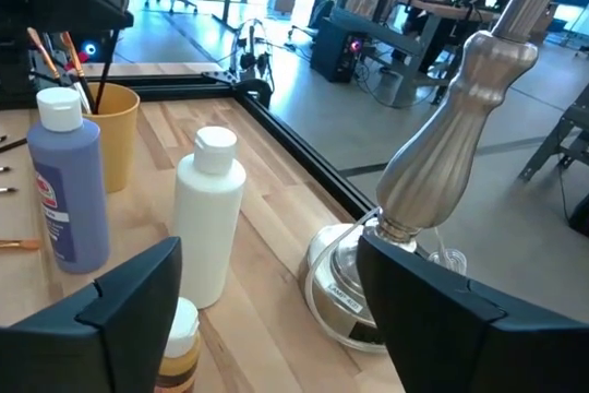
Question: Looking at the gripper, is the cup at (110, 135) off to its left or its right?
Answer: left

Question: What's the remaining forward stroke to the cup at (110, 135)? Use mm. Just the number.
Answer: 267

